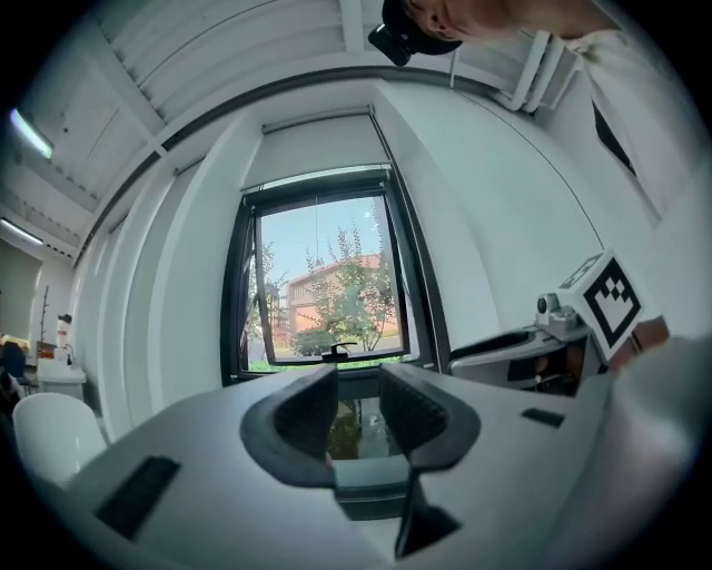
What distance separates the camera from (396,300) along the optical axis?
2.426ft

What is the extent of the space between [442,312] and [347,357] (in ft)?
1.530

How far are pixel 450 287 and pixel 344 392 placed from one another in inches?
17.71

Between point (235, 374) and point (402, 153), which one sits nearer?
point (235, 374)

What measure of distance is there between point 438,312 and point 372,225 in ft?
1.625

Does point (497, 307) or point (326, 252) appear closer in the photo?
point (497, 307)

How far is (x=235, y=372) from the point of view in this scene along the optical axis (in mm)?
495

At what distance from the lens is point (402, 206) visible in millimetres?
616

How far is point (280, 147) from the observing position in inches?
29.58

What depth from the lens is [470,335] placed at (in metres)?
0.338

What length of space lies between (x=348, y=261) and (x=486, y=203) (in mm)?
571

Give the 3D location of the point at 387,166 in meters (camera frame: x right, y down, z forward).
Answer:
(0.145, -0.535, 0.672)

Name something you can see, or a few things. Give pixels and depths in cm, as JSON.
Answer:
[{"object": "pale blind", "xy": [316, 150], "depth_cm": 71.2}]

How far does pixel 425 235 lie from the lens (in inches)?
21.21

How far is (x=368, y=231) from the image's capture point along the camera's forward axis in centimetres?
76.6

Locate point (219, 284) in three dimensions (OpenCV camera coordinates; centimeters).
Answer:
(-52.0, 0.6, 53.6)

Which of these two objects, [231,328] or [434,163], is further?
[231,328]

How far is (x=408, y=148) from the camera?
49.7 centimetres
